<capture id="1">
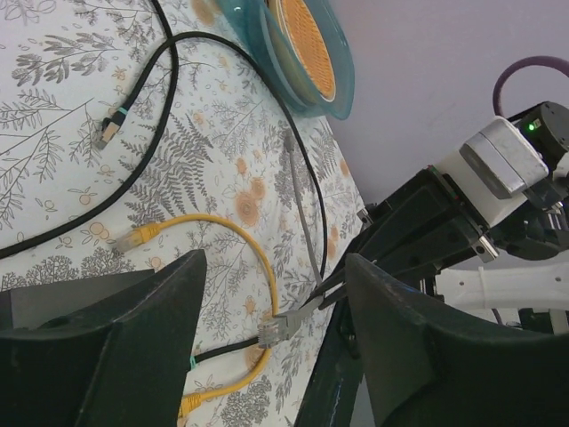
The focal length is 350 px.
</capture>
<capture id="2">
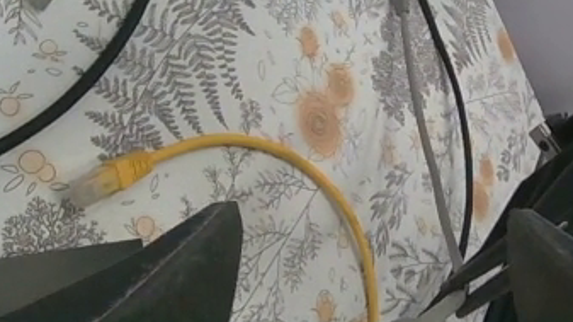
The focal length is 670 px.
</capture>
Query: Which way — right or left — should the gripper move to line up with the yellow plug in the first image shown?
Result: left
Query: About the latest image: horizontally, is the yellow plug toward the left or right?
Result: left
